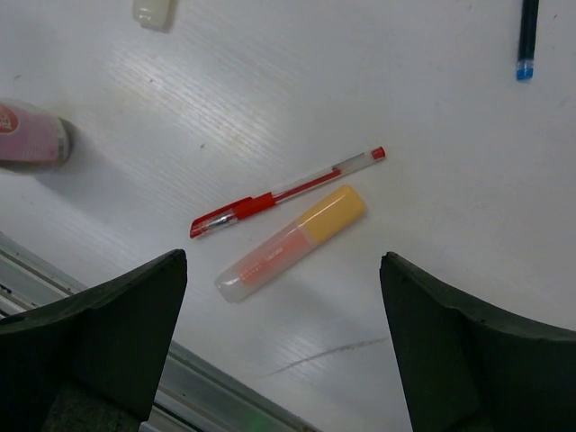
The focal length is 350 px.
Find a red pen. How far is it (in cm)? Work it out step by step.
Pixel: (243, 209)
Endpoints: (190, 230), (384, 152)
Apparent size = √((384 - 190)² + (230 - 152)²) = 209 px
Actual size ≈ 14.9 cm
Distance from the camera = focal length · actual size / apparent size = 350 · 14.9 / 209 = 25.0 cm
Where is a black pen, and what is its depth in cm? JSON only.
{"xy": [526, 45], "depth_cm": 23.8}
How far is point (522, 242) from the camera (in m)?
0.251
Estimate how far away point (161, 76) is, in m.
0.253
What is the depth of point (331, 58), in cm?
24.8
